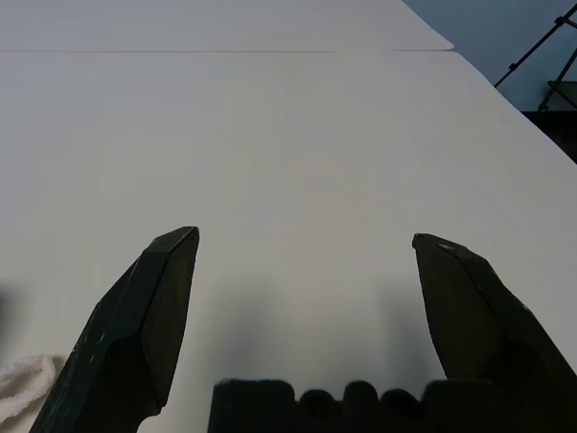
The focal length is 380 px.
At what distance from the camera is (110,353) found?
0.07 metres

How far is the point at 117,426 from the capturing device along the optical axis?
2.68 inches

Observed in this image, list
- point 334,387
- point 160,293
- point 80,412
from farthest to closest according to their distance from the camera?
point 334,387
point 160,293
point 80,412

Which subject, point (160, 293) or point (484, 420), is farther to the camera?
point (160, 293)

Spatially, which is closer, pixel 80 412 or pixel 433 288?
pixel 80 412

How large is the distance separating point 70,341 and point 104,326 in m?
0.11

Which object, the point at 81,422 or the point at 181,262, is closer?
the point at 81,422

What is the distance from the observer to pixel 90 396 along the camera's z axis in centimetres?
6.0

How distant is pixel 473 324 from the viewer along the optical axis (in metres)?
0.09

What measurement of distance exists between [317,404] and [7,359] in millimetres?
156

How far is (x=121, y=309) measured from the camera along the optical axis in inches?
2.95

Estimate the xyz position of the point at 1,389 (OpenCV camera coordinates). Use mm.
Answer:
(-111, 67, 141)

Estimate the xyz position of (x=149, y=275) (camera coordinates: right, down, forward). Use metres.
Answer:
(-0.032, 0.013, 0.084)

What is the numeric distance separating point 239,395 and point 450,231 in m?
0.20

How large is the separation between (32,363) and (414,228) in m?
0.20

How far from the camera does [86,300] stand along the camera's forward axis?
0.18 metres

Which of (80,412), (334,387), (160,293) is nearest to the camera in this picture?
(80,412)

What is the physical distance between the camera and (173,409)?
0.496 ft

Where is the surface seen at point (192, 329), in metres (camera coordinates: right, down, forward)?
(-0.045, 0.053, 0.175)

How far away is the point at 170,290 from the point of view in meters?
0.09

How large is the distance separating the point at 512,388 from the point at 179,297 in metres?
0.08

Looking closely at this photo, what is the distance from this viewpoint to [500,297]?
0.09 metres

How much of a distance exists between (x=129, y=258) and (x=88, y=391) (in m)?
0.14
